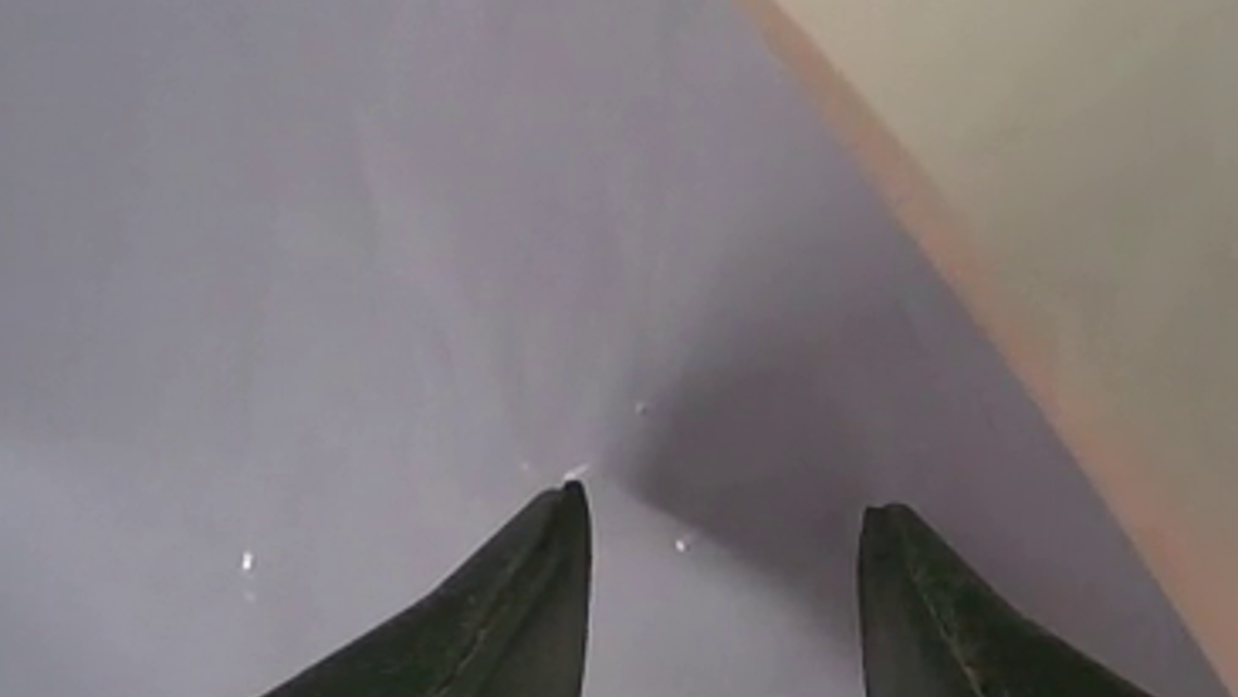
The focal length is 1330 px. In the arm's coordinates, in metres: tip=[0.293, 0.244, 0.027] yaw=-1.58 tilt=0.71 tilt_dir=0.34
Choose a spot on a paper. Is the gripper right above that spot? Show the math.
Paper: at (214, 160)
Where the gripper would land: (752, 497)
Offset right in the image: about -0.070 m
Offset up in the image: about 0.038 m
Image right, in the arm's axes = (cos(yaw), sin(yaw)) = (cos(-1.58), sin(-1.58)) = (-0.009, -1.000)
Image up, in the arm's axes = (-sin(yaw), cos(yaw)) = (1.000, -0.009)
Move = offset right * image right + offset up * image up = -0.070 * (-0.009, -1.000) + 0.038 * (1.000, -0.009) = (0.039, 0.070) m
Target = tip + move = (0.293, 0.244) + (0.039, 0.070) = (0.332, 0.314) m
Distance to move = sqrt(0.039^2 + 0.070^2) = 0.080 m
Lined up (within 0.02 m)? 0.080 >= 0.02, so no
